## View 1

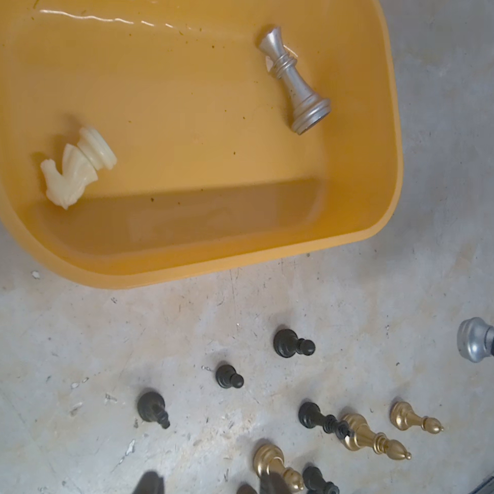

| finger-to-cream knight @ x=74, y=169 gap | 0.16 m |
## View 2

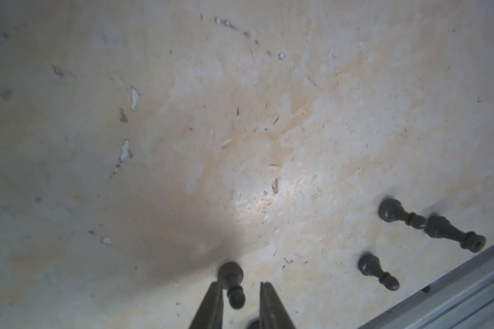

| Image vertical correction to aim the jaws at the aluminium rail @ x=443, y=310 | Down |
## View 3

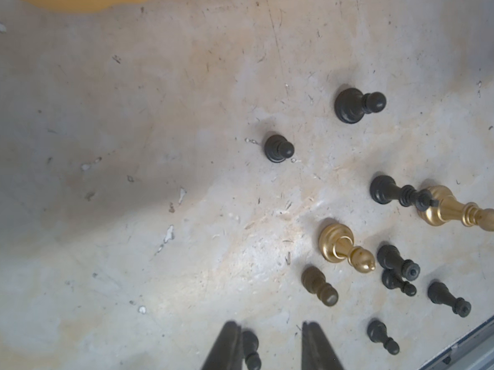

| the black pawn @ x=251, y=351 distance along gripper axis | 0.04 m |
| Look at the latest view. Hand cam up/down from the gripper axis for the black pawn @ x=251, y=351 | Down |
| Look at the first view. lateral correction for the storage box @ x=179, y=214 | Left |
